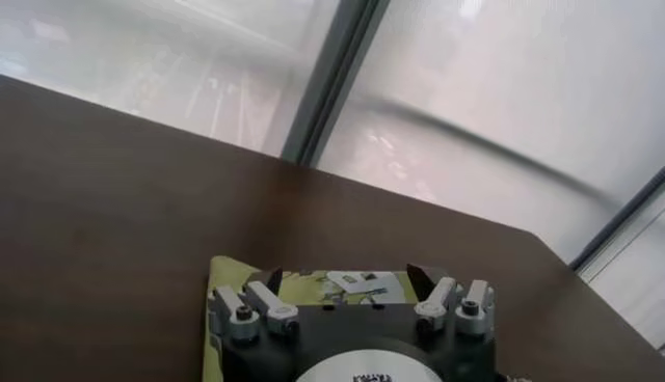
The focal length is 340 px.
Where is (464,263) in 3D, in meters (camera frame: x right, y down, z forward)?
(0.240, 0.130, 0.625)

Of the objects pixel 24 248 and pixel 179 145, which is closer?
pixel 24 248

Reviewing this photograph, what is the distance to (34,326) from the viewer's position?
26.9 centimetres

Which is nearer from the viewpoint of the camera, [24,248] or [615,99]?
[24,248]

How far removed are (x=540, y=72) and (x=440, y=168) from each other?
0.342 meters

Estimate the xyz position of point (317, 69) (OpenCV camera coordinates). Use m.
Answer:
(-0.037, -0.273, 0.757)

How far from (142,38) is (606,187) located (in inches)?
52.84

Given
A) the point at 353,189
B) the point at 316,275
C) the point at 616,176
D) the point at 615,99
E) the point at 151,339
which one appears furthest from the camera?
the point at 616,176

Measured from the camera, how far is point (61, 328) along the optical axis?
27.6cm

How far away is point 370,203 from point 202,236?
336 millimetres

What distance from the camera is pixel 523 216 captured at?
1091 mm

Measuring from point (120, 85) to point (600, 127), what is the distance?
122.8 cm

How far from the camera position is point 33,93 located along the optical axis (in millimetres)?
510

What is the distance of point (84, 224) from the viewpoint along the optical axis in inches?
14.28

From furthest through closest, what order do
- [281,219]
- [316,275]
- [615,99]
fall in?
[615,99], [281,219], [316,275]

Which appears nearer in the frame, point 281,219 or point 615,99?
point 281,219

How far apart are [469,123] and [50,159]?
2.830 ft

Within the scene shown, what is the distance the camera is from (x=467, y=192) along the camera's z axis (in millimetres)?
1007

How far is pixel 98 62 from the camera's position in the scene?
66.3cm

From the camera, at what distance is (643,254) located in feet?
4.072

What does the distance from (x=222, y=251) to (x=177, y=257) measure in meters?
0.052

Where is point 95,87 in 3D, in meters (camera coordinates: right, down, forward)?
(-0.481, -0.211, 0.681)

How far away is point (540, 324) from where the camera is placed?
0.563m
